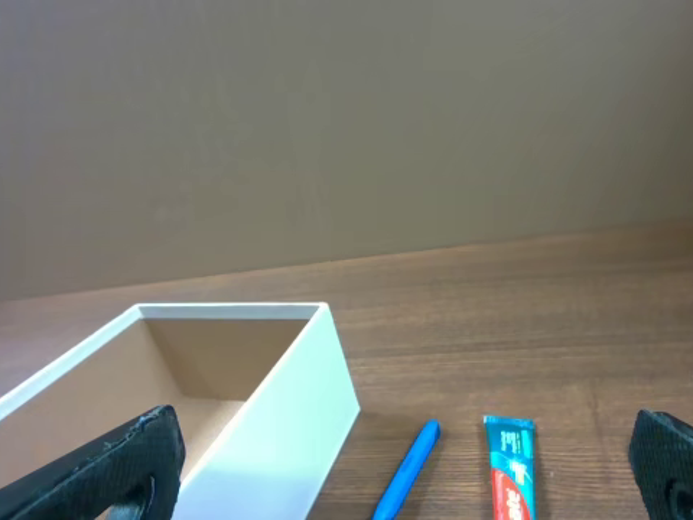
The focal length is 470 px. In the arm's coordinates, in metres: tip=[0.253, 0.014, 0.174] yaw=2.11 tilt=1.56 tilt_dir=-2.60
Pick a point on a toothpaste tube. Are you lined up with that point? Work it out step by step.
Toothpaste tube: pixel (511, 432)
Where the gripper would land if lowered vertically: below the picture
Error right in the picture ≈ 0.033 m
Error up in the picture ≈ 0.166 m
Picture right, in the arm's axes = (cos(yaw), sin(yaw)) = (cos(2.11), sin(2.11)) = (-0.513, 0.858)
Picture up, in the arm's axes = (-sin(yaw), cos(yaw)) = (-0.858, -0.513)
Move = error right × picture right + error up × picture up = 0.033 × (-0.513, 0.858) + 0.166 × (-0.858, -0.513) = (-0.159, -0.057) m
Target = tip + move = (0.253, 0.014) + (-0.159, -0.057) = (0.094, -0.043) m
Distance to move = √((-0.159)² + (-0.057)²) = 0.169 m
Lined up (within 0.02 m)? 0.169 ≥ 0.02, so no
